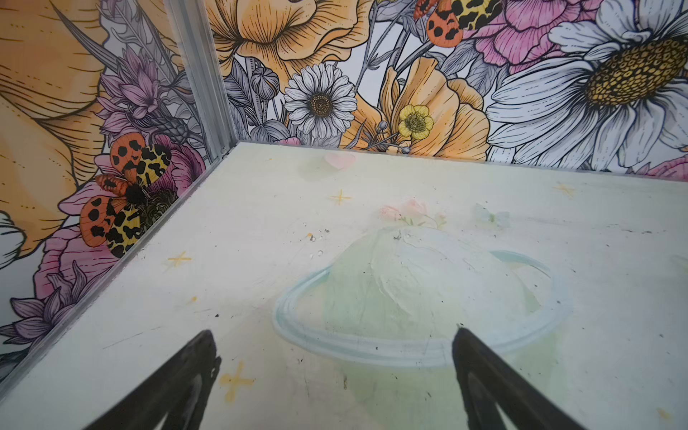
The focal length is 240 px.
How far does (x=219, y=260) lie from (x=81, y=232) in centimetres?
15.8

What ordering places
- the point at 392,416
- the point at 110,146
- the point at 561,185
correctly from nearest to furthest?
the point at 392,416
the point at 110,146
the point at 561,185

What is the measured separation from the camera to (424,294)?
22.9 centimetres

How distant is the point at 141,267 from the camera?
0.246m

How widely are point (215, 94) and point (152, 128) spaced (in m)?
0.134

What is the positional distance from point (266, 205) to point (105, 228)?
189 mm

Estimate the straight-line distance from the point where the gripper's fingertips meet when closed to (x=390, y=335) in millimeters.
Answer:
125

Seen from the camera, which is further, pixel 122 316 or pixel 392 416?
pixel 122 316

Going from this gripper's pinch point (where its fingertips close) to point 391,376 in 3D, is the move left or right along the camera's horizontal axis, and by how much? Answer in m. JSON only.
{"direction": "right", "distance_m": 0.041}

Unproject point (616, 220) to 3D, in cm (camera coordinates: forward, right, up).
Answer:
(30.9, 35.7, -1.4)

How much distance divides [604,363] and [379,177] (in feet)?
0.924

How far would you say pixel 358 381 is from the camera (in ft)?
0.579

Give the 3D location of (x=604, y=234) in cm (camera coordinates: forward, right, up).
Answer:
(28.8, 32.0, -3.0)

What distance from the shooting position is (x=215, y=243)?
0.891ft

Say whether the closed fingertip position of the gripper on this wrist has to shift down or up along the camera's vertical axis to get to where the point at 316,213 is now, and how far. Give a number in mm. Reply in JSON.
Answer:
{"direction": "up", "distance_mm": 45}

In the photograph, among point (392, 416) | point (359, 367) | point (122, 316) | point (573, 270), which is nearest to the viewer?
point (392, 416)

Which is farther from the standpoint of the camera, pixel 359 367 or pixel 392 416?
pixel 359 367

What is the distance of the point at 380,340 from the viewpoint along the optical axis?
197 mm

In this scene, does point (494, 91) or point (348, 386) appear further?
point (494, 91)

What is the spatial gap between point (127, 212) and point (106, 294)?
0.427ft

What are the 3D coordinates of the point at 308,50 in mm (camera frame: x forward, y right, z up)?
(384, -46, 234)

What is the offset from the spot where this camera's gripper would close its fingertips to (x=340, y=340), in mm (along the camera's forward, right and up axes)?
(103, 3, -50)

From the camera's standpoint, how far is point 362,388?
0.174 m

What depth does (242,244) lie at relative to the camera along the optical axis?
27.1 cm

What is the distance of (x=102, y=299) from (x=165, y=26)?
13.51 inches

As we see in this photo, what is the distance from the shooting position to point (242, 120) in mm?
475

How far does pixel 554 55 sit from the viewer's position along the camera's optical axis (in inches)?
13.28
